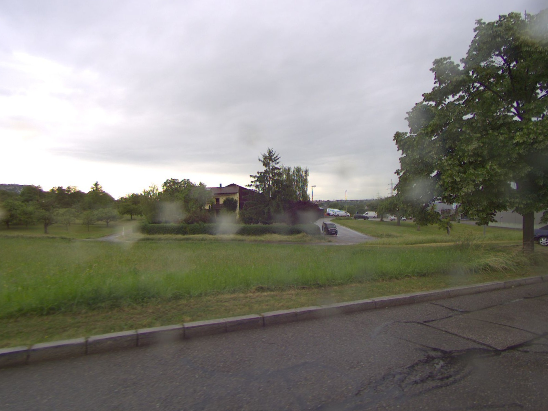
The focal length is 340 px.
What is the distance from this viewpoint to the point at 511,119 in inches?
484

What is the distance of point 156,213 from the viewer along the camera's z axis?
59315 mm

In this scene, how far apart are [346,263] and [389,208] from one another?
76.5 m

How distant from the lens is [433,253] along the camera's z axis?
9.75 meters

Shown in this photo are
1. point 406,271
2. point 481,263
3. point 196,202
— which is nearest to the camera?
point 406,271

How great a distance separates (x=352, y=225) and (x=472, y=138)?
191 ft

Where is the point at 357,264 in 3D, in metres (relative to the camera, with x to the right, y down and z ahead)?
(1.77, 1.21, 7.26)

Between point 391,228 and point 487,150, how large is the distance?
176 feet

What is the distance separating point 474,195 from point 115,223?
78991 millimetres

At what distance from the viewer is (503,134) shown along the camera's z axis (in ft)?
37.9

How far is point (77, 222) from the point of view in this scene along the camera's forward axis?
77097mm

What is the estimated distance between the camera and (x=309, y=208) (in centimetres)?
5507

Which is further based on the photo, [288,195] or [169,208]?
[169,208]

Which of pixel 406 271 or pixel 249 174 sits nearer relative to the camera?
pixel 406 271

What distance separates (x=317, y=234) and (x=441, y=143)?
37.2 meters

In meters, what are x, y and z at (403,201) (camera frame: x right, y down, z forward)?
(5.34, -0.16, 14.20)

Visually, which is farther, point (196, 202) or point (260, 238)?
point (196, 202)

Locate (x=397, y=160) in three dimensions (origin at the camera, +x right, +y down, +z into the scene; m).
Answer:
(5.92, -2.10, 16.54)

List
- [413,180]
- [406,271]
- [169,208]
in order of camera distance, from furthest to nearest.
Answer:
[169,208]
[413,180]
[406,271]

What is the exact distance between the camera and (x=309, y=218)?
55187 mm

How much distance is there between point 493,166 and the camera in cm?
1112

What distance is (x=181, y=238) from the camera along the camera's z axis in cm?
4257

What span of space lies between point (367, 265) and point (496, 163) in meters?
7.30
